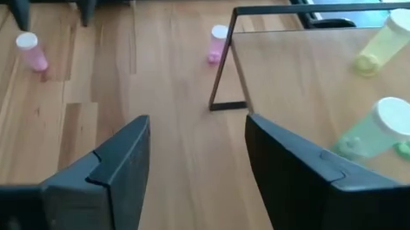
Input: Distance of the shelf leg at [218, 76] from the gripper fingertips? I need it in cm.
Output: The shelf leg at [218, 76] is located 24.0 centimetres from the end effector's fingertips.
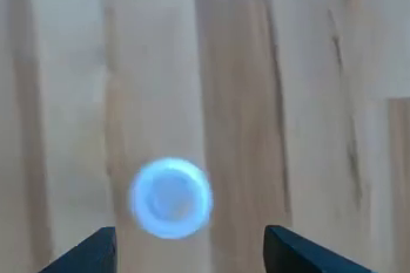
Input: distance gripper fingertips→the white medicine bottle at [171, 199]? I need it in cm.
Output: The gap from the gripper tips to the white medicine bottle at [171, 199] is around 10.0 centimetres.
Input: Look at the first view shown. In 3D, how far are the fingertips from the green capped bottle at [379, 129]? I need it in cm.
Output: The gap between the jaw tips and the green capped bottle at [379, 129] is about 13.4 centimetres.
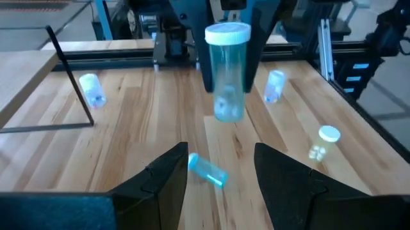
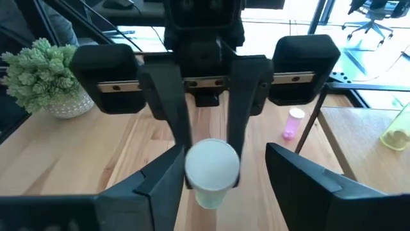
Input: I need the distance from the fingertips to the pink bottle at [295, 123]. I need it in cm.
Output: Distance from the fingertips to the pink bottle at [295, 123]: 30.4 centimetres.
